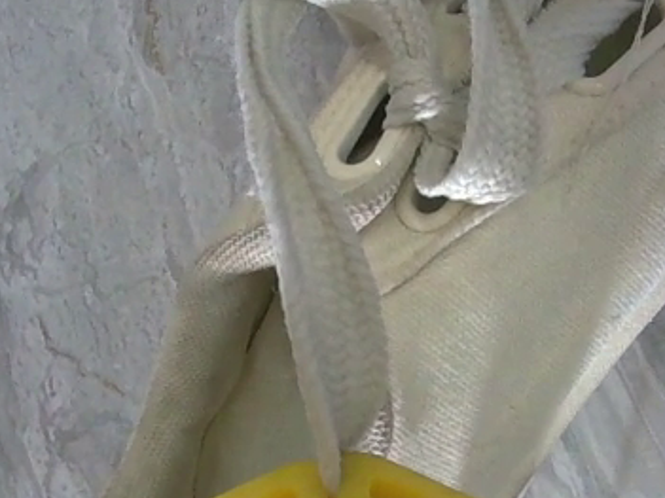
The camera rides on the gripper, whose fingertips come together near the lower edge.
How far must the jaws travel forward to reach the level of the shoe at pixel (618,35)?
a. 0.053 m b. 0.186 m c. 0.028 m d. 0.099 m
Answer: a
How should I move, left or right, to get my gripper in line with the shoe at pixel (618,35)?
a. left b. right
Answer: b
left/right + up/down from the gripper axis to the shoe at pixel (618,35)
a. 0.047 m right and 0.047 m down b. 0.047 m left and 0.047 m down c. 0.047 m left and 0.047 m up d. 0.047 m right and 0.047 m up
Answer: d
